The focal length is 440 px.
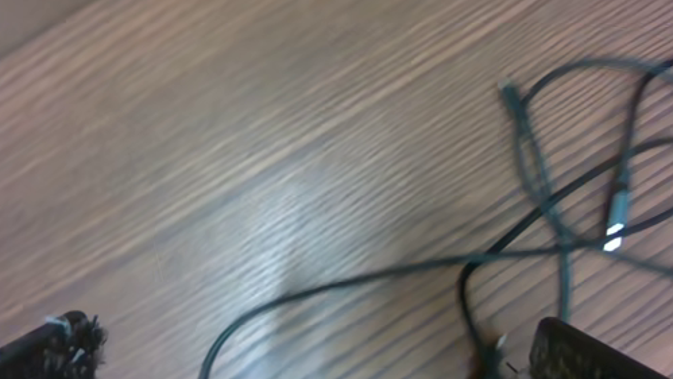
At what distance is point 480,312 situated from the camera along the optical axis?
0.25 meters

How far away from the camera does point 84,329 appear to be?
0.279 ft

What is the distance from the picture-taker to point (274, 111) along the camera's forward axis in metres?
0.27

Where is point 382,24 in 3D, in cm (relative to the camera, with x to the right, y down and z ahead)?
(2.9, -10.7, 28.1)

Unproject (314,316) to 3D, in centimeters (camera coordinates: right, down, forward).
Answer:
(-1.3, 7.3, 25.4)

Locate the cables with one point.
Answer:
[550,246]

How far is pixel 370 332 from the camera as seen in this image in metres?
0.25

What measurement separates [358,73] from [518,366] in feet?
0.64

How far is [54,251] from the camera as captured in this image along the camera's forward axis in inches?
10.44

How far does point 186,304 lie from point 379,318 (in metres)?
0.11

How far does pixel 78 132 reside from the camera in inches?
10.92

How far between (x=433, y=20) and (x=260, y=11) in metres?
0.11

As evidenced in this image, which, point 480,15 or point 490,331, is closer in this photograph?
point 490,331

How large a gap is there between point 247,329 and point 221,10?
0.676 ft

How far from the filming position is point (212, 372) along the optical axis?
0.822 ft

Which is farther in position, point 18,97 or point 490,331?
point 18,97

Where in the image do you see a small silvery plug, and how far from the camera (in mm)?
(618, 211), 256 mm

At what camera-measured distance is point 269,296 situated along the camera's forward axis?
0.841 ft

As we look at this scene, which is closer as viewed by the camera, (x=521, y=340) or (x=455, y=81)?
(x=521, y=340)
